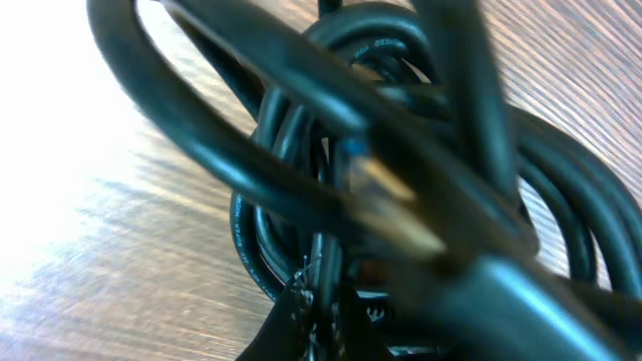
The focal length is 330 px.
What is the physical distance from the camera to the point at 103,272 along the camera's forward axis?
0.332 feet

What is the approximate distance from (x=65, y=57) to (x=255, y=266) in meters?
0.073

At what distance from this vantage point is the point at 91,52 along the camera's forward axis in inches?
3.11

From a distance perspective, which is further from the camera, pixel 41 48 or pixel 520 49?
pixel 520 49

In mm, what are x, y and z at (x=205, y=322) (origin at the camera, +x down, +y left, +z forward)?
(50, 42, 116)

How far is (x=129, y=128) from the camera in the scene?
0.286 feet

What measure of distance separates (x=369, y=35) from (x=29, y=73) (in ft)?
0.276

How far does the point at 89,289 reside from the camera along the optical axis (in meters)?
0.103

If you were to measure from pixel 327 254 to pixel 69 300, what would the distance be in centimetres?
8.6

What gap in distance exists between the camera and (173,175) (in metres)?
0.094

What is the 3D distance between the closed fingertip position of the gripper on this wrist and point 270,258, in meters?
0.018

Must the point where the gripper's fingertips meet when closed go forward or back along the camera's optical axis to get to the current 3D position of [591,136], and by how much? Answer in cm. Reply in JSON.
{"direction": "forward", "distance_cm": 2.1}

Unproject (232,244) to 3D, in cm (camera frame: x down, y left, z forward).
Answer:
(2.0, 2.9, 10.6)

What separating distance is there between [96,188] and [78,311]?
46mm

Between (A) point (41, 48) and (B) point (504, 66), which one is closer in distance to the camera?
(A) point (41, 48)

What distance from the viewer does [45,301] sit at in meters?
0.101

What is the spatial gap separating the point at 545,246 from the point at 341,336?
11.8 cm

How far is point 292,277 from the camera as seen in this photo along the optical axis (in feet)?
0.311

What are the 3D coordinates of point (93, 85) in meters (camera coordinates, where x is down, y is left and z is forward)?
(-0.024, 0.058, 0.082)

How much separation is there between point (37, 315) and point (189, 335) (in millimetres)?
47

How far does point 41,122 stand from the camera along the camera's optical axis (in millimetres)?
83

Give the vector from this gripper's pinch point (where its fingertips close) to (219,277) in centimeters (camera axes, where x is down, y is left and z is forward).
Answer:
(-0.1, 3.4, 1.4)

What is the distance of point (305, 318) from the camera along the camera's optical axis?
78 millimetres

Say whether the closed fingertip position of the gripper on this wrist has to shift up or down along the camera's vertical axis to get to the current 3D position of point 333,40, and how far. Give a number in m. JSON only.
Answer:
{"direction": "up", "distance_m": 0.068}
